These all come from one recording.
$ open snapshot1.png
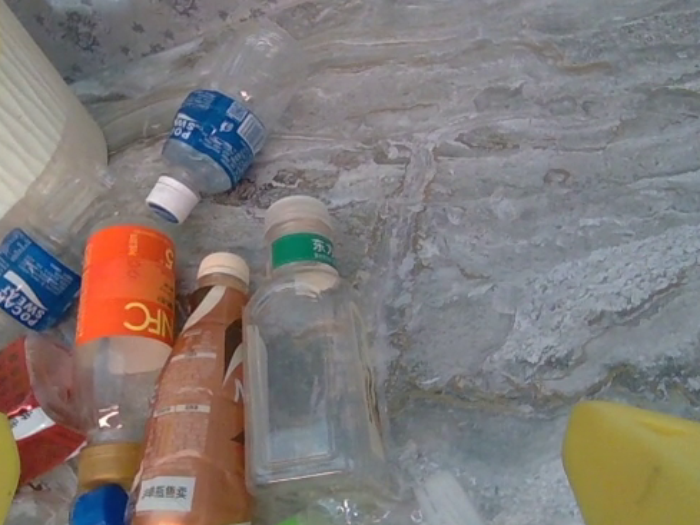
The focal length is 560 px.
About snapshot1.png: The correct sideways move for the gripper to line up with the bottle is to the left.
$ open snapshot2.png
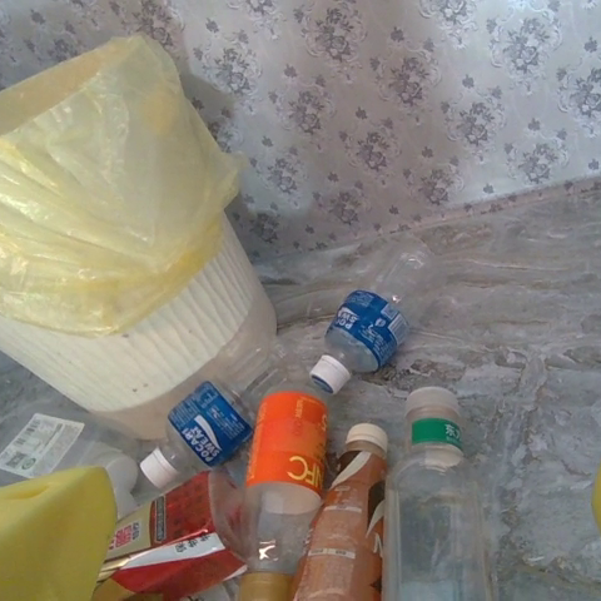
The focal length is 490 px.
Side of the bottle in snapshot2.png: right.
